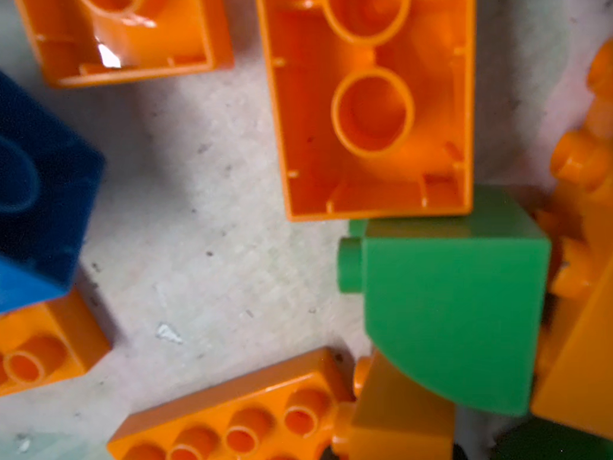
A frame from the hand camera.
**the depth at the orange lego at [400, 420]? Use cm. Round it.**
Close to 7 cm.

